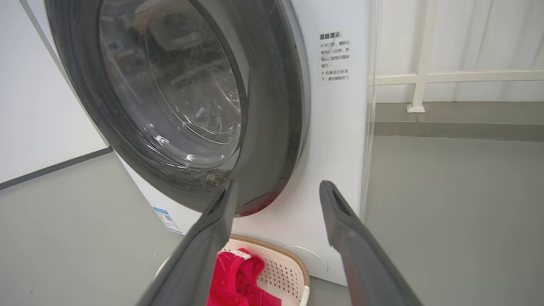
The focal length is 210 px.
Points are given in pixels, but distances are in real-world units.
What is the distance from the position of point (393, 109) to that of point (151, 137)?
1.149 m

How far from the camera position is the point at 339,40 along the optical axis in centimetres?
21.1

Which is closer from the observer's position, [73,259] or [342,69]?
[342,69]

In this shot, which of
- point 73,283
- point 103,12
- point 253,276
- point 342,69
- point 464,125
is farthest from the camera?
point 464,125

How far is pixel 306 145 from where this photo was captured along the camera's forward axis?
0.297 meters

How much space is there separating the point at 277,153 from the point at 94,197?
1331mm

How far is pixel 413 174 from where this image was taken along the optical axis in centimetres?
78.0

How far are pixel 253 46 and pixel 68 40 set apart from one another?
0.367m

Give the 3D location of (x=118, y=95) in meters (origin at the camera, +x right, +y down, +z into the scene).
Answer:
(-0.313, -0.153, 0.425)

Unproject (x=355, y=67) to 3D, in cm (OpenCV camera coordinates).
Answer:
(8.9, -10.9, 21.9)

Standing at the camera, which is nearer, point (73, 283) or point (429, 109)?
point (73, 283)

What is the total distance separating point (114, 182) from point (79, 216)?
29.3cm

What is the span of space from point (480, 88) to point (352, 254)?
4.795ft

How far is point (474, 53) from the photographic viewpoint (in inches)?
35.10

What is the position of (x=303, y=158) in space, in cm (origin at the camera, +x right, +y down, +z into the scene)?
(4.8, -1.7, 31.3)

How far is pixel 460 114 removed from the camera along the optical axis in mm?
955

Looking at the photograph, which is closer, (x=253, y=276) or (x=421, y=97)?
(x=253, y=276)

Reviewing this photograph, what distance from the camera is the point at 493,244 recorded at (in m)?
0.502

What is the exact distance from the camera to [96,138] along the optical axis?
1597 millimetres

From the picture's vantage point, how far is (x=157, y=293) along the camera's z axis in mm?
58

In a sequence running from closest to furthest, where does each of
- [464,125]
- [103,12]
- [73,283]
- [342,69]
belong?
1. [342,69]
2. [103,12]
3. [73,283]
4. [464,125]

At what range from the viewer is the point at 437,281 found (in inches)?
18.18

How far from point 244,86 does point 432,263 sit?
598 millimetres
